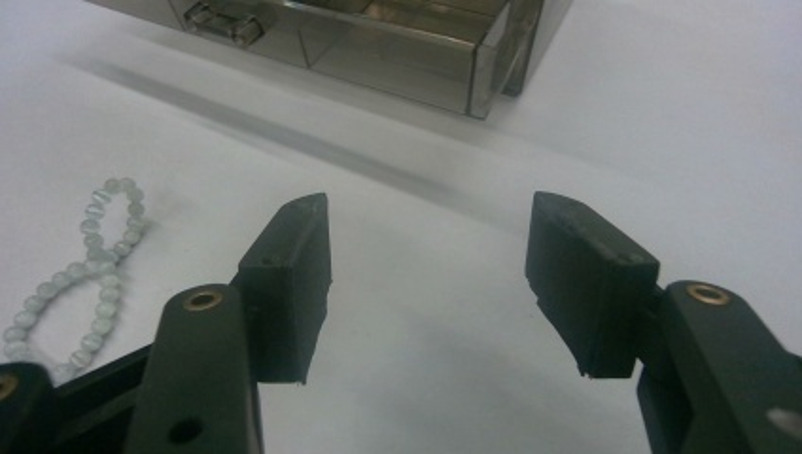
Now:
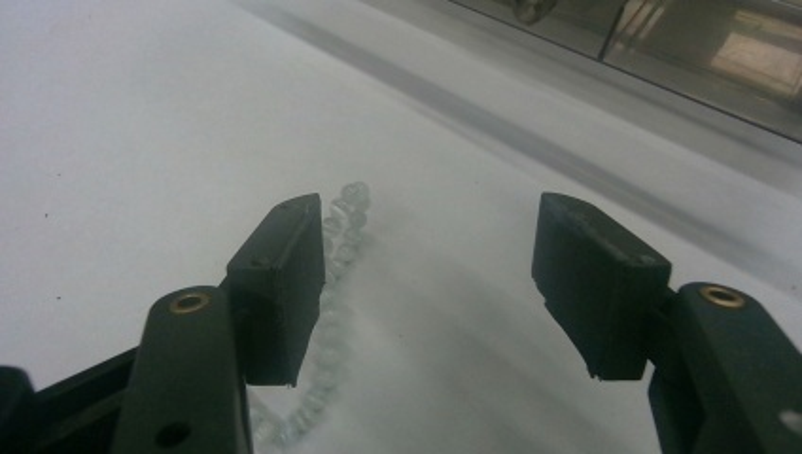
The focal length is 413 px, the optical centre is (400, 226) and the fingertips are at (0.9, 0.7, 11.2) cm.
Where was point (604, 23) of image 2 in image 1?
[297, 42]
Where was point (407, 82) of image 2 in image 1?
[203, 106]
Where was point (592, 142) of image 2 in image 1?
[344, 132]
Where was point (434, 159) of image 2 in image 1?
[215, 160]
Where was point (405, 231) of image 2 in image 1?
[186, 216]
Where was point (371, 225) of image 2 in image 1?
[152, 213]
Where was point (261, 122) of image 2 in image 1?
[75, 151]
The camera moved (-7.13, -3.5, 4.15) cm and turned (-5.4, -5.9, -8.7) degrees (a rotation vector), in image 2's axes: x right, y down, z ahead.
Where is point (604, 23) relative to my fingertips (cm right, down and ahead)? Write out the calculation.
In image 1: (297, 42)
Lens distortion: small
Without the rotation = (297, 42) rotated by (5.4, 5.9, 8.7) degrees = (370, -14)
Disparity in x = 370 - 604 = -234 px
Pixels from centre = 370 - 400 = -30 px
Depth = (focal length × move right - pixels from centre × move ahead) / disparity = (413 × (-7.13) - (-30) × 4.15) / (-234) = (-2944.69 - (-124.5)) / (-234) = -2820.19 / (-234) = 12.1 cm
Right of the camera = (x - centre x) × depth / focal length = (604 - 400) × 12.1 / 413 = 6.0 cm
Down from the camera = (y - centre y) × depth / focal length = (23 - 226) × 12.1 / 413 = -5.9 cm
Offset = (right, down, depth) - fingertips = (6.0, -5.9, 12.1) - (0.9, 0.7, 11.2) = (5.1, -6.6, 0.9) cm
Between the fingers? no
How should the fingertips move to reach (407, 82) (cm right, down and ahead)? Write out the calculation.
In image 1: (203, 106)
Lens distortion: small
Without the rotation = (203, 106) rotated by (5.4, 5.9, 8.7) degrees = (270, 43)
Disparity in x = 270 - 407 = -137 px
Pixels from centre = 270 - 400 = -130 px
Depth = (focal length × move right - pixels from centre × move ahead) / disparity = (413 × (-7.13) - (-130) × 4.15) / (-137) = (-2944.69 - (-539.5)) / (-137) = -2405.19 / (-137) = 17.6 cm
Right of the camera = (x - centre x) × depth / focal length = (407 - 400) × 17.6 / 413 = 0.3 cm
Down from the camera = (y - centre y) × depth / focal length = (82 - 226) × 17.6 / 413 = -6.1 cm
Offset = (right, down, depth) - fingertips = (0.3, -6.1, 17.6) - (0.9, 0.7, 11.2) = (-0.6, -6.8, 6.4) cm
Between the fingers? no
